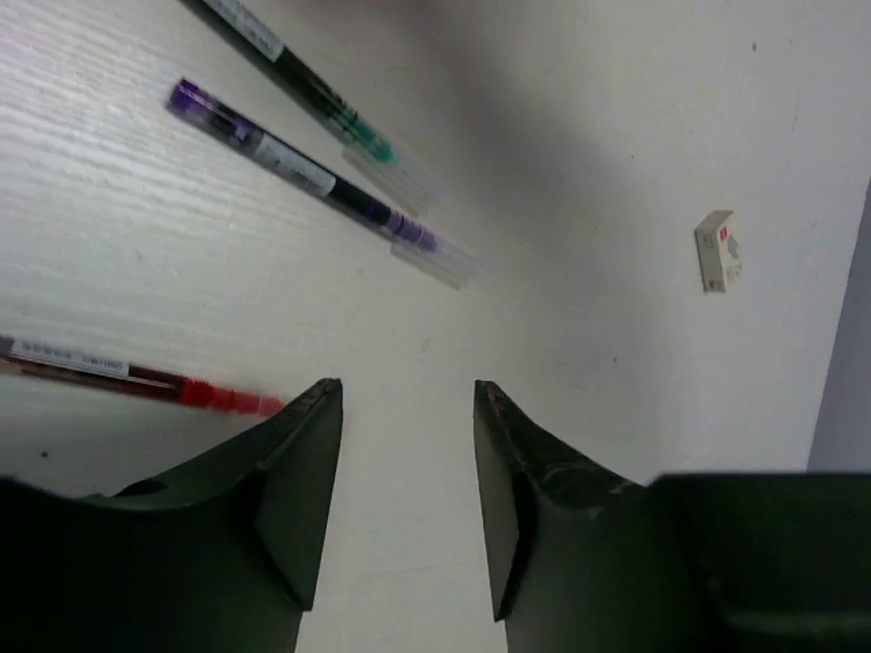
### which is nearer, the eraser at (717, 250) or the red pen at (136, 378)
red pen

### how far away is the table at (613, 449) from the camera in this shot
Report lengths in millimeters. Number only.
362

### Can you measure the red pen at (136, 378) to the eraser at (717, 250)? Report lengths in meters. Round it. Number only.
0.38

